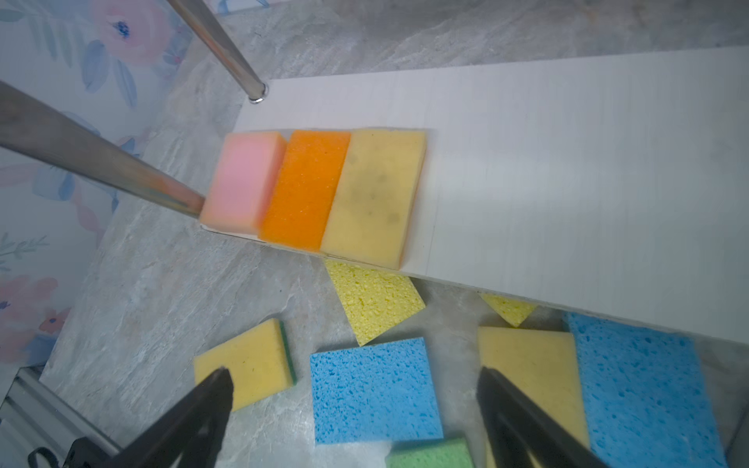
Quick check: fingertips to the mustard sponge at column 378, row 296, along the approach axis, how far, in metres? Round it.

Roughly 0.16 m.

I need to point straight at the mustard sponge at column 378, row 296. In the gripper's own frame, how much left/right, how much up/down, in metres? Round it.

Right: 0.02 m / down: 0.09 m.

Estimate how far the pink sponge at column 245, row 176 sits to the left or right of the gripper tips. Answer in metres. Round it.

Left: 0.12 m.

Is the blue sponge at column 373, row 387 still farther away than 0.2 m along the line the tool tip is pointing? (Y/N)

N.

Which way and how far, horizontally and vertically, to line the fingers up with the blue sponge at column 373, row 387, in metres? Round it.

Right: 0.01 m / down: 0.15 m.

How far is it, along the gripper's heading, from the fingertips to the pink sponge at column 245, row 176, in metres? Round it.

Roughly 0.20 m.

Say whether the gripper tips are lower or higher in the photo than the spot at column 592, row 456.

Higher.

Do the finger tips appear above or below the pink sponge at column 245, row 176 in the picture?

Below.

